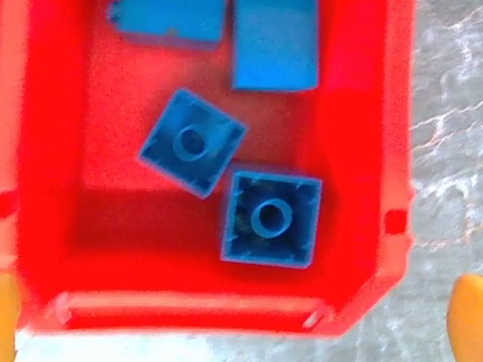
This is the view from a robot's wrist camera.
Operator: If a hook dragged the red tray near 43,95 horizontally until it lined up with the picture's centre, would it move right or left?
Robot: Right
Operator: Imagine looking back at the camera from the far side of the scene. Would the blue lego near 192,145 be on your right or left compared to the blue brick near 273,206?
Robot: Right
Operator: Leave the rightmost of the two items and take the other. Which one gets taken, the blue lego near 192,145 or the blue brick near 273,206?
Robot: The blue lego
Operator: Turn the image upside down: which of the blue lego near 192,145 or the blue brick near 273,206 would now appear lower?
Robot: The blue lego
